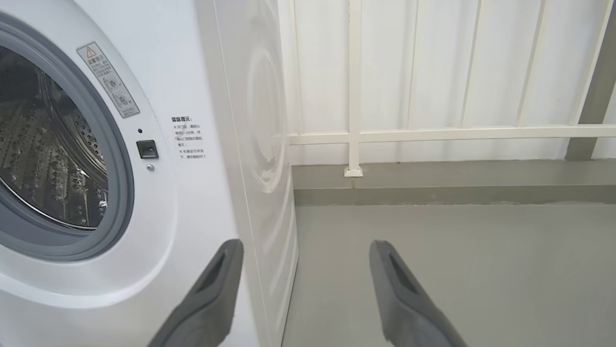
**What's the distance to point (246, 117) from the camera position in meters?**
approx. 0.420 meters

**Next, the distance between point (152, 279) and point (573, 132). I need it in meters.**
approx. 1.312 meters

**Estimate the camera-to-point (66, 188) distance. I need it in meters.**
approx. 0.580 meters

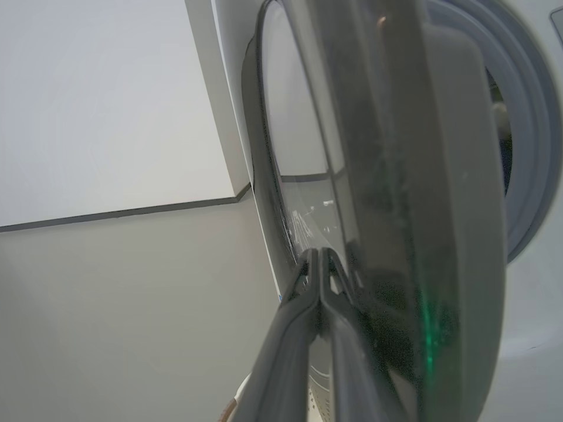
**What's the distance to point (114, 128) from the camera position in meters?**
approx. 1.457 meters

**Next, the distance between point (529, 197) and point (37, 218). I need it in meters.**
approx. 2.124 meters

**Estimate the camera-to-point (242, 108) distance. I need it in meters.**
approx. 0.419 meters

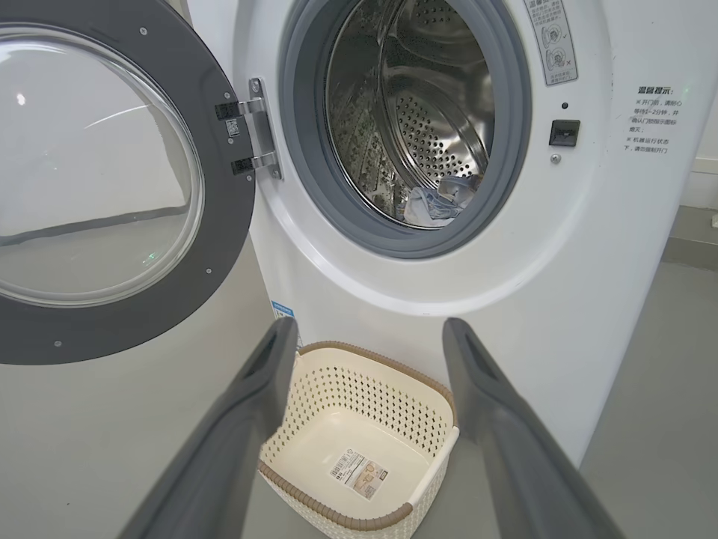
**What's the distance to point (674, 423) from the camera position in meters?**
approx. 0.548 meters

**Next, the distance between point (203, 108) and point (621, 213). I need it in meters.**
approx. 0.458 meters

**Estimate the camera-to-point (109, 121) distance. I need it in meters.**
approx. 0.390 meters

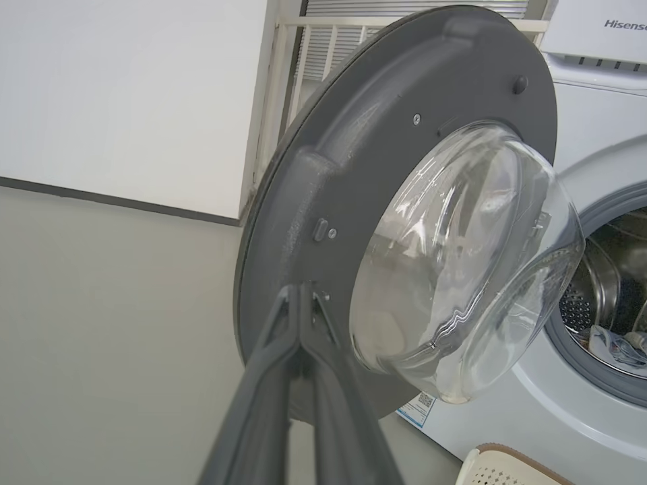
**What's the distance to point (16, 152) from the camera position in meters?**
approx. 1.274 meters

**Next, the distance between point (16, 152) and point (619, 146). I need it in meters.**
approx. 1.896 meters

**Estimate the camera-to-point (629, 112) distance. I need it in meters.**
approx. 0.410 meters

